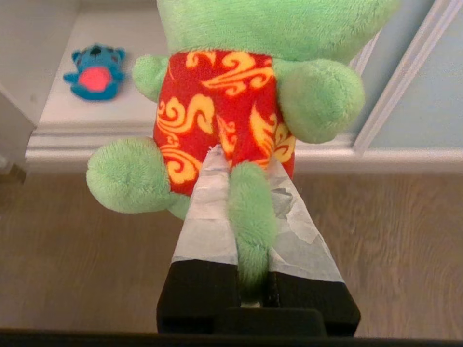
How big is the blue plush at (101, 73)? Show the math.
Physical span ~ 12.4 cm
Opposite edges: (77, 69), (124, 77)
Span in pixels = sqrt((124 - 77)**2 + (77 - 69)**2) = 48 px
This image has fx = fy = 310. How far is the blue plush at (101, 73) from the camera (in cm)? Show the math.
Distance = focal length * physical span / span in pixels = 310 * 12.4 / 48 = 80.1 cm
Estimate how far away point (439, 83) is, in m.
0.503
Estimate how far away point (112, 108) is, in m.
0.824
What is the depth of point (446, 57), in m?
0.456
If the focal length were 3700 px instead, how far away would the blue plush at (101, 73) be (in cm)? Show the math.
Distance = focal length * physical span / span in pixels = 3700 * 12.4 / 48 = 955.8 cm
